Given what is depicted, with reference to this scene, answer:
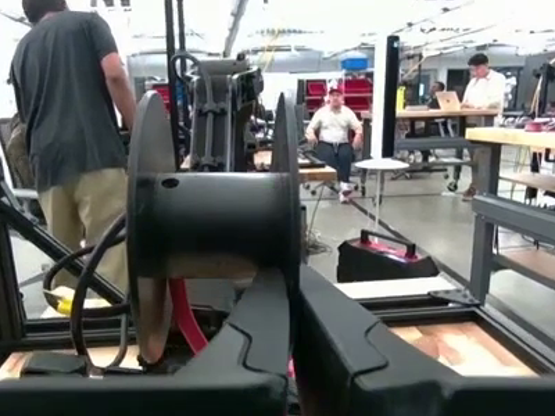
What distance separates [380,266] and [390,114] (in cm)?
161.9

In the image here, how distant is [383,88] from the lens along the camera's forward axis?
342.0cm

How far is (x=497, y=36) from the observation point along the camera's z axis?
521.2cm

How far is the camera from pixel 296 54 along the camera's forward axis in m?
5.021

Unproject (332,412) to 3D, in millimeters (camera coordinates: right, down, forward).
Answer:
(8, 32, 70)

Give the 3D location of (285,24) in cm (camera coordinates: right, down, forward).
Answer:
(7.2, -197.5, 489.2)

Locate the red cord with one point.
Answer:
[188,319]

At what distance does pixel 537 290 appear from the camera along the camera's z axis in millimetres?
2816

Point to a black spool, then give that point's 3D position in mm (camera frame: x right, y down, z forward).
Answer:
[215, 223], at (-16, 4, 116)

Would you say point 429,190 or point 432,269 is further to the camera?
point 429,190

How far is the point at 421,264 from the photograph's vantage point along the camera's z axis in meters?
2.113

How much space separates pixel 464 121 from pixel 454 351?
5121 millimetres

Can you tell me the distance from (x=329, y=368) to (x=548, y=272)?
6.964ft

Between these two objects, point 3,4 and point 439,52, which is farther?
point 439,52

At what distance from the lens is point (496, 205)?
199.2 cm

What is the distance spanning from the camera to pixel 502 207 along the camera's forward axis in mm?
1957

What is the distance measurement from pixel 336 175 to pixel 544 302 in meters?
1.454

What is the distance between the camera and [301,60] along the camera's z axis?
198.83 inches
